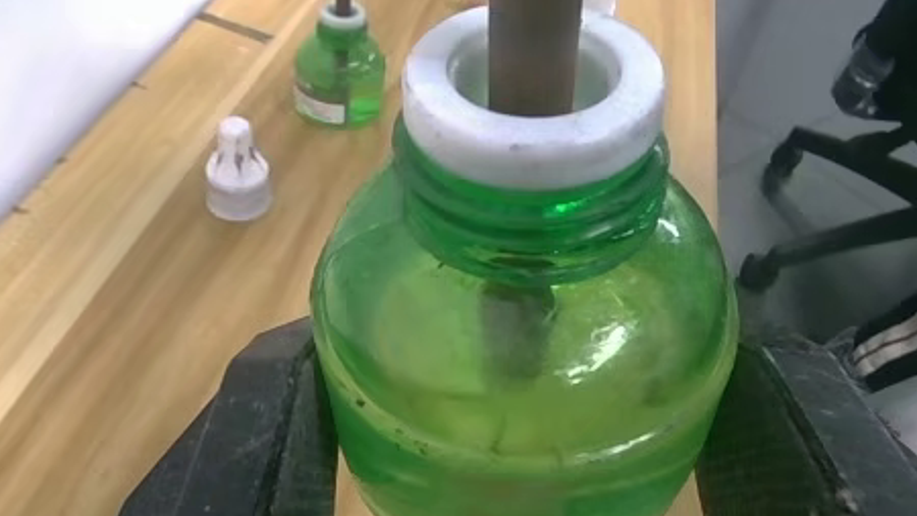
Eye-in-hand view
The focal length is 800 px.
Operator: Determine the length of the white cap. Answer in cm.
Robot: Around 4 cm long.
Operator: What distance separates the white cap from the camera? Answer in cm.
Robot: About 33 cm from the camera.
